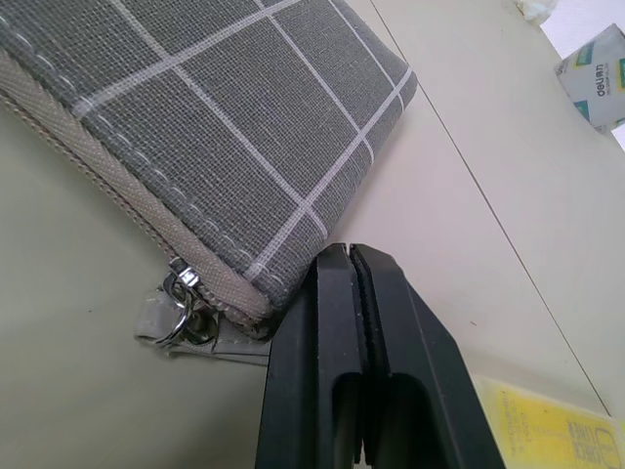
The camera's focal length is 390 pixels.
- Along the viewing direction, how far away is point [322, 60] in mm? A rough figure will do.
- approx. 118 millimetres
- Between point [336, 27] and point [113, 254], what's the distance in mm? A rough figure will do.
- approx. 101 millimetres
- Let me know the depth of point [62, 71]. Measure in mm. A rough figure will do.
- approx. 68 millimetres
